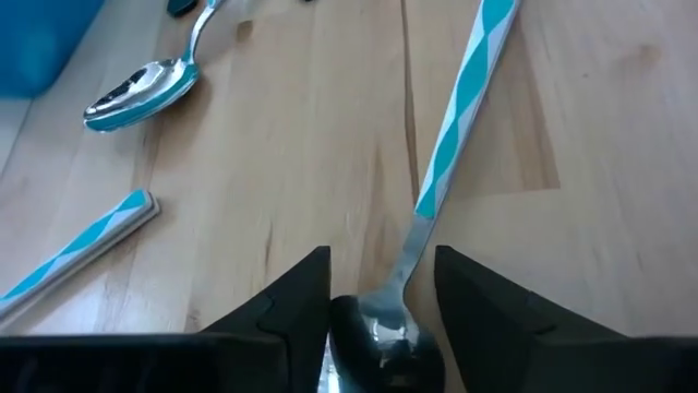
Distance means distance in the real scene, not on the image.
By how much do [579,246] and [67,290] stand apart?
0.193m

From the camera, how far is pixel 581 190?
103 millimetres

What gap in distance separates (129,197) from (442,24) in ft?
0.475

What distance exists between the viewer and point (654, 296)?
89mm

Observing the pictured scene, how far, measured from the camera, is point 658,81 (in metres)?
0.108

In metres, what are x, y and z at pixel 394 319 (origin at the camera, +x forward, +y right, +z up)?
(0.096, 0.011, -0.033)

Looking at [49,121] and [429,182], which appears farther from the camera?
[49,121]

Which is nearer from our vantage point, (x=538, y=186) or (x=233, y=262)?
(x=538, y=186)

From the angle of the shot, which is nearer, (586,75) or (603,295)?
(603,295)

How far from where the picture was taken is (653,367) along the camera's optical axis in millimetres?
38

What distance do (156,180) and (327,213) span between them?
0.278ft

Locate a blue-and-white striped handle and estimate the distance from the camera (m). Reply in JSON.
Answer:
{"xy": [464, 104], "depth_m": 0.118}

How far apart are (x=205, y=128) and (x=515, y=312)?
14.4 cm

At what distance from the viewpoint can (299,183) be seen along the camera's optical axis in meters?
0.133

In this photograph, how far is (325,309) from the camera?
0.091 meters

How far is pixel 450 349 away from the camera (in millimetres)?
98

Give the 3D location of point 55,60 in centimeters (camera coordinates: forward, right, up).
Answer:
(20.9, -17.7, 8.3)

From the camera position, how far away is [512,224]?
106 millimetres
